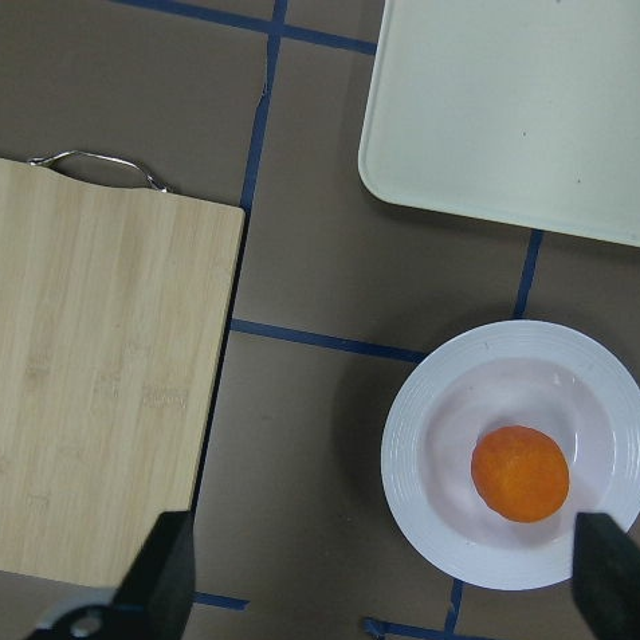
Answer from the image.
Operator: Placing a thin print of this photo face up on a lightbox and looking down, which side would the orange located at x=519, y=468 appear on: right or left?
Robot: Right.
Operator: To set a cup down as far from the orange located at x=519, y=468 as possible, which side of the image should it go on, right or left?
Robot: Left.
